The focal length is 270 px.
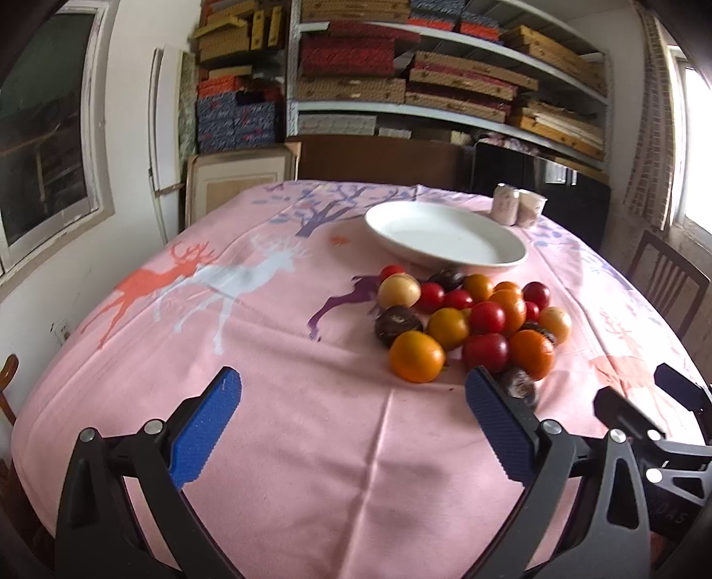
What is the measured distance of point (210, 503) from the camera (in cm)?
10.3

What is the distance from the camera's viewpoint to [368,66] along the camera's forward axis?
927 mm

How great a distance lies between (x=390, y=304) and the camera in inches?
10.03

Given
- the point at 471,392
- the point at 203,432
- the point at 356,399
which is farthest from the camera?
the point at 356,399

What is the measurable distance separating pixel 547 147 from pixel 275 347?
1.72 metres

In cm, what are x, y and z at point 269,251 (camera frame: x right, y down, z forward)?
(-11.5, -5.8, 36.7)

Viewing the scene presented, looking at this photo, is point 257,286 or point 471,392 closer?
point 471,392

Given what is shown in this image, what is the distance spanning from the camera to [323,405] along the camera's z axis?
175 millimetres

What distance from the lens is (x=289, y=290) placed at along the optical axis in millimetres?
293

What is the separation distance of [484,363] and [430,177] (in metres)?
1.26

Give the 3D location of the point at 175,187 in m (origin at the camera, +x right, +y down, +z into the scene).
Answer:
(-0.988, -0.592, 1.221)

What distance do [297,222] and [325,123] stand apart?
1.04 meters

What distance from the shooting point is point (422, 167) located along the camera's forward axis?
122.2 cm

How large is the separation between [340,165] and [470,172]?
2.156 ft

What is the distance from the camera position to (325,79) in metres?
1.03

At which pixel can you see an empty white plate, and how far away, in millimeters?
(445,236), 437 millimeters

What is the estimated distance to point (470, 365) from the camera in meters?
0.19

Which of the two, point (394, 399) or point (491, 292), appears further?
point (491, 292)
